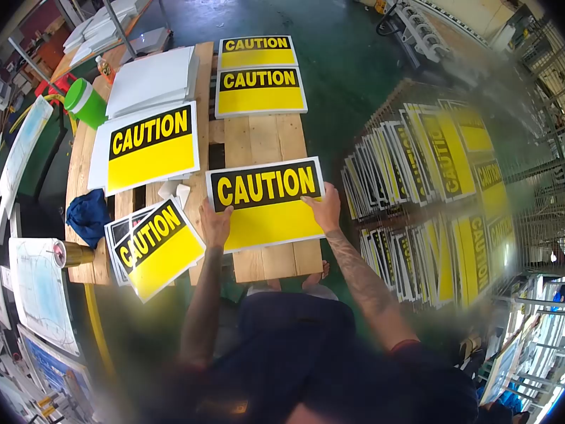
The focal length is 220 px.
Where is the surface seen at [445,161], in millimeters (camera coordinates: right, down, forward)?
(575, -177, 590)

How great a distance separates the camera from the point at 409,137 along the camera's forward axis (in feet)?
2.325

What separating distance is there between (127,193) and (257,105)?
60.4cm

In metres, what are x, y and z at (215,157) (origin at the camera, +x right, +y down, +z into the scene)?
(-0.245, -0.203, 0.757)

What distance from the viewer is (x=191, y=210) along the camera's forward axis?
0.704m

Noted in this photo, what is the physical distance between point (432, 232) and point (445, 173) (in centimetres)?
23.1

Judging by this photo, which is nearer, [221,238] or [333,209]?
[221,238]

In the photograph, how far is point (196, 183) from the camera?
72.4 centimetres

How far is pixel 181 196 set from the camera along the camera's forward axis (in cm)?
70.5

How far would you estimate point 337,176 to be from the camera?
1.790 metres

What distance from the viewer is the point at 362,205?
1249 millimetres

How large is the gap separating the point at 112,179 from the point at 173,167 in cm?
24.0

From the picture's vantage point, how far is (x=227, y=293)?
54.74 inches

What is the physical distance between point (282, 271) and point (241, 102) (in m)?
0.627

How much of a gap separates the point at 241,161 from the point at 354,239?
3.329 feet

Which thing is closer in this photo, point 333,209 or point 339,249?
point 339,249

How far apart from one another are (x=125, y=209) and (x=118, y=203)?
5.0 centimetres

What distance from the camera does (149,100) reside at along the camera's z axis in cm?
58.9

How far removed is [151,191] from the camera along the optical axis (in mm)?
695

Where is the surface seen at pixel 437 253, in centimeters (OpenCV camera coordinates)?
(58.2, 15.3, 64.9)
